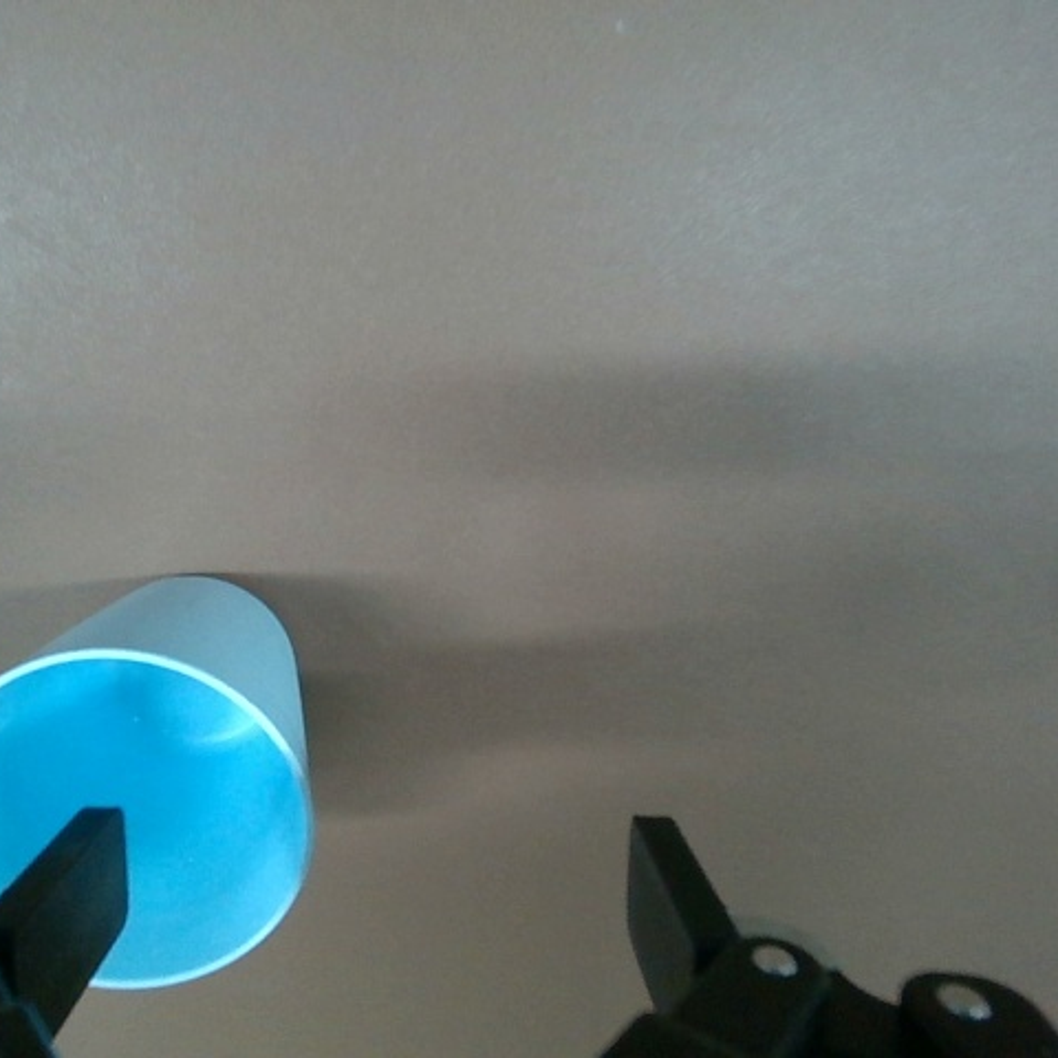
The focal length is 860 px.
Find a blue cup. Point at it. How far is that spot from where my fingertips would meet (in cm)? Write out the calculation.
Where the fingertips would meet: pixel (378, 861), depth ≈ 16.4 cm
Blue cup: pixel (157, 710), depth ≈ 24.3 cm
Ahead = object depth - fingertip depth = 24.3 - 16.4 = 7.9 cm
Right of the fingertips ≈ -6.8 cm
Down from the fingertips ≈ -1.3 cm
Total distance = √(ahead² + right² + down²) = √(7.9² + (-6.8)² + (-1.3)²) = 10.5 cm
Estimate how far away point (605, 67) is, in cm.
21.6
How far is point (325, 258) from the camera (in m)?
0.223
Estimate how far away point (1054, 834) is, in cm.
28.5
